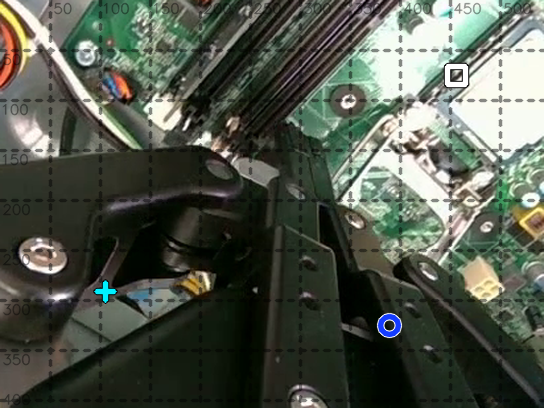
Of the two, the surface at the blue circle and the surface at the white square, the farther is the surface at the white square.
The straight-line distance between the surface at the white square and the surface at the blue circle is 0.104 metres.
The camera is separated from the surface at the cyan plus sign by 0.101 metres.
